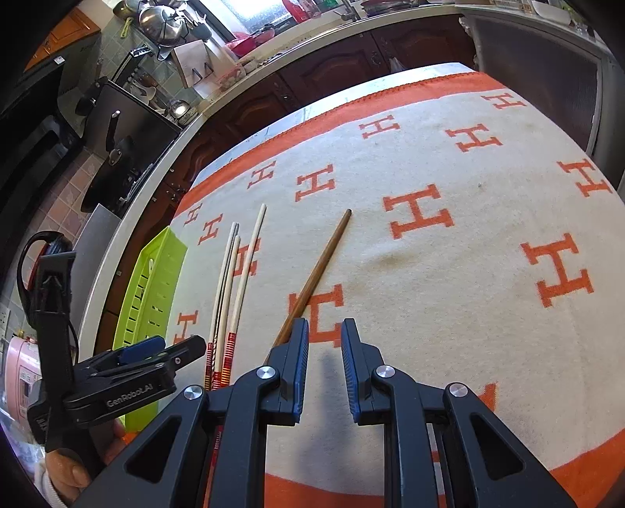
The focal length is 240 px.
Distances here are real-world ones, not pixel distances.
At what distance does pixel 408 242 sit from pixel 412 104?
0.713 feet

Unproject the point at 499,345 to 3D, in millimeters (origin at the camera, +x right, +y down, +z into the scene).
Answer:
(97, 43, 100)

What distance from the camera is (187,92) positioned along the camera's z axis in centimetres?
76.5

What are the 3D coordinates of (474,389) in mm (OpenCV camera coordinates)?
(80, 65, 97)

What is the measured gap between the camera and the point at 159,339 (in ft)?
0.695

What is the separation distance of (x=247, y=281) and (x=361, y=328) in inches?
4.87

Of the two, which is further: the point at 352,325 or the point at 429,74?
the point at 429,74

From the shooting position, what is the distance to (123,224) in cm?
42.2

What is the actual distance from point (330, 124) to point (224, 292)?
0.881 ft

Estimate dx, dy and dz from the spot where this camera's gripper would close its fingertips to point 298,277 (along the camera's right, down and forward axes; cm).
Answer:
(-2.1, -2.9, 6.4)

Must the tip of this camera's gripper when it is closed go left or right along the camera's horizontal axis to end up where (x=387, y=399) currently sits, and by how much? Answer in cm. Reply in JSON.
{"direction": "right", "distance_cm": 2.0}

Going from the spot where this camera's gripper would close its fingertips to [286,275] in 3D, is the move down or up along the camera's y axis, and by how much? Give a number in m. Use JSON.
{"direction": "up", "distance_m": 0.030}

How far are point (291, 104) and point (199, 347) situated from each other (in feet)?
2.957

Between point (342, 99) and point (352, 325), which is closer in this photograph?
point (352, 325)

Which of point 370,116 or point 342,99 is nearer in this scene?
point 370,116

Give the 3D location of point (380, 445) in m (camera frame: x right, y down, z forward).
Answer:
(0.032, 0.100, 0.105)

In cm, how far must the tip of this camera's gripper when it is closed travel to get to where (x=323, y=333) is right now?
3.0

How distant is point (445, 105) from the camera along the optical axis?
0.214 metres

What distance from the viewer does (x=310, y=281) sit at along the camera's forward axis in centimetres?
17.9

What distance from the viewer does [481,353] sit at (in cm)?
10.4

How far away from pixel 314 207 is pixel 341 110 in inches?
8.19

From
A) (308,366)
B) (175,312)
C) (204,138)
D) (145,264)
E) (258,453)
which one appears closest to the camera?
(258,453)

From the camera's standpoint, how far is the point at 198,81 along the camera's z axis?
0.759 m

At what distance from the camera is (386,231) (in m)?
0.173

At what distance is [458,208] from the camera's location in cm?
15.1

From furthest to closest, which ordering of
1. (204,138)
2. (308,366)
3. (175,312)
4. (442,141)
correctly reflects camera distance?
(204,138)
(175,312)
(442,141)
(308,366)

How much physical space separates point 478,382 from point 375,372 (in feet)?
0.234
